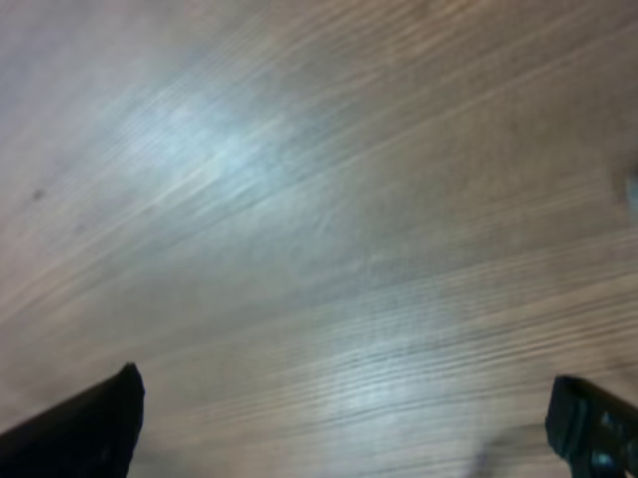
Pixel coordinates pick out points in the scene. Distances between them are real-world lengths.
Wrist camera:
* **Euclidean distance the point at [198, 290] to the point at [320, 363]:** 8.6 cm
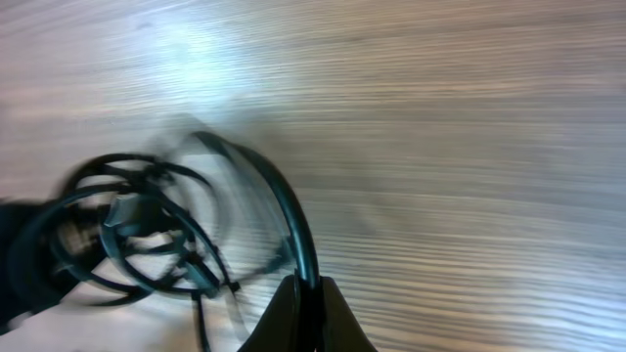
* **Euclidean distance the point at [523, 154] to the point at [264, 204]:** 23.7 cm
